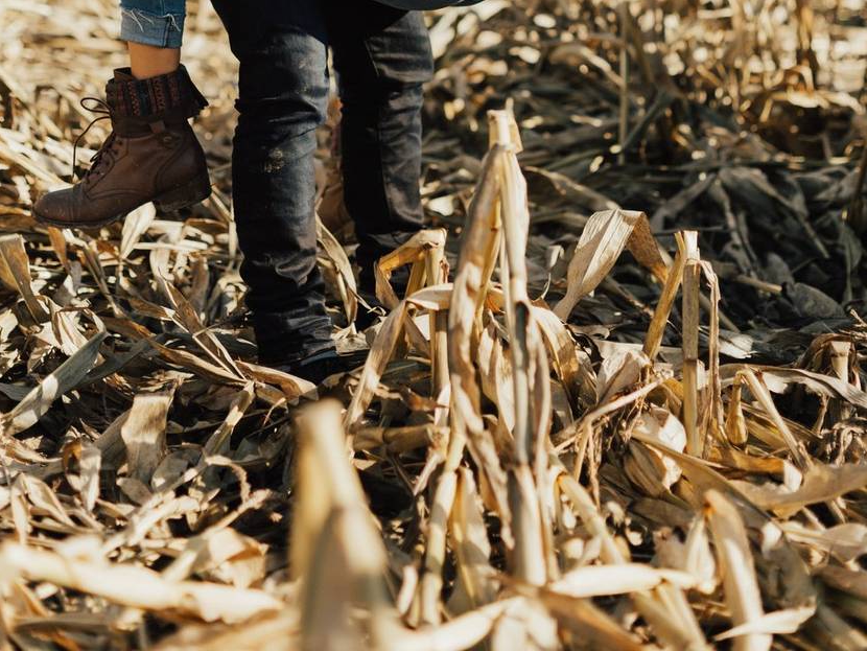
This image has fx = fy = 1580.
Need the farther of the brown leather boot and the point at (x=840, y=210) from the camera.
the point at (x=840, y=210)
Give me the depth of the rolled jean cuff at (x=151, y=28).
217 centimeters
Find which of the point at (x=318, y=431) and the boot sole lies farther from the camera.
the boot sole
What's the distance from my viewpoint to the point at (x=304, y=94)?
218 centimeters
